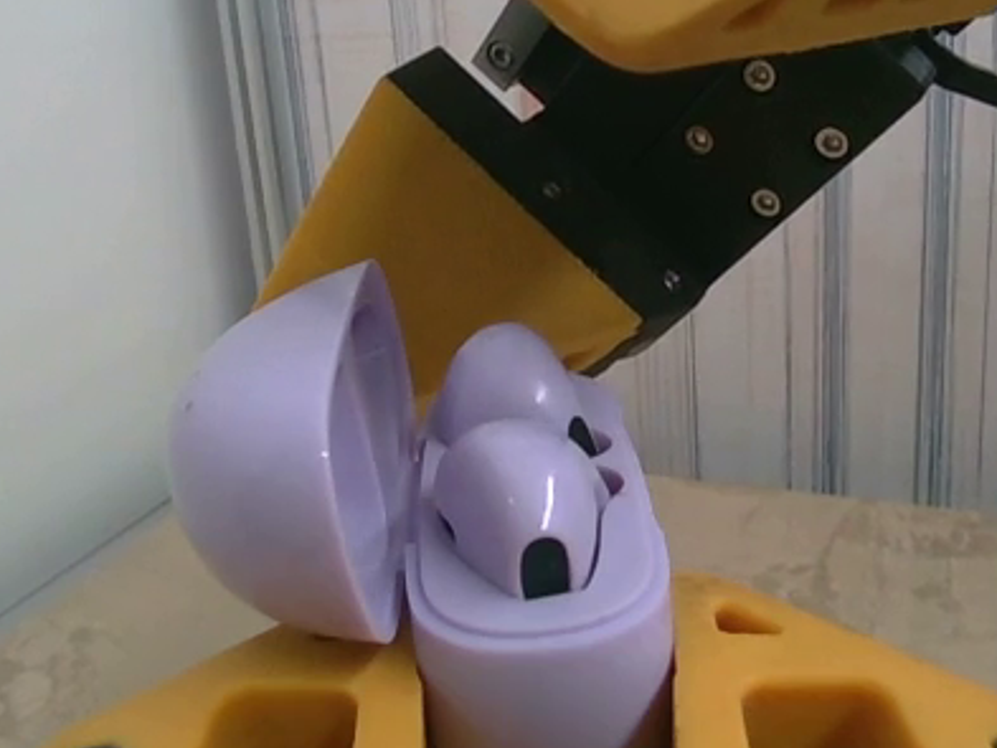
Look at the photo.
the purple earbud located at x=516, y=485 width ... 1.2 cm
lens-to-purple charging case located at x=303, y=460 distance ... 6.6 cm
